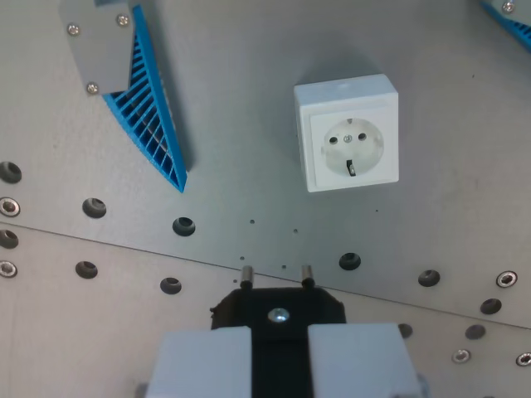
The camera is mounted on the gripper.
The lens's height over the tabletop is 349 mm.
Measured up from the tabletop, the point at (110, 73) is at 39 mm.
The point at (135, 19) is 31 mm above the tabletop.
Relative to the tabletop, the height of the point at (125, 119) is 33 mm.
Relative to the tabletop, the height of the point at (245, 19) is 0 mm.
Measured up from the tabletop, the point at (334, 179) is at 49 mm.
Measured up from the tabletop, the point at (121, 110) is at 33 mm.
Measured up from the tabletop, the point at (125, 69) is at 38 mm.
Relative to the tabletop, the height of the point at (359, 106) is 47 mm.
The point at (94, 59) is 39 mm above the tabletop.
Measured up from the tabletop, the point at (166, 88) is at 0 mm.
